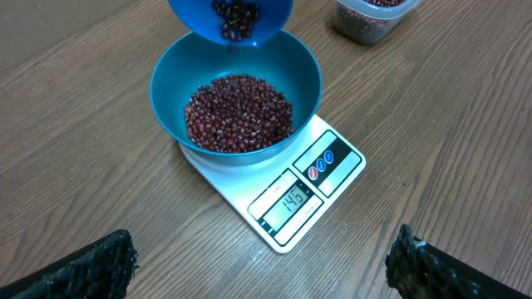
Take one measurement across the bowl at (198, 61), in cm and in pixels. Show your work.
Actual size: about 16.0 cm
Opposite edges: (151, 100), (320, 97)
Size in the image = sqrt((320 - 151)^2 + (100 - 97)^2) = 169 px
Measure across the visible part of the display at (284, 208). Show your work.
Actual size: about 5.2 cm
Opposite edges: (269, 224), (302, 190)
Size in the image = sqrt((302 - 269)^2 + (224 - 190)^2) = 47 px
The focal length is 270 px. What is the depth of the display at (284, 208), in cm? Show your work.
Distance from the camera = focal length * actual size / size in the image = 270 * 5.2 / 47 = 29.9 cm
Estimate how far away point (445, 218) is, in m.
0.305
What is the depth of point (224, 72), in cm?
33.8
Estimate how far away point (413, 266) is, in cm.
8.5
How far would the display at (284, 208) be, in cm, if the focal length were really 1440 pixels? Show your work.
Distance from the camera = focal length * actual size / size in the image = 1440 * 5.2 / 47 = 159.3 cm
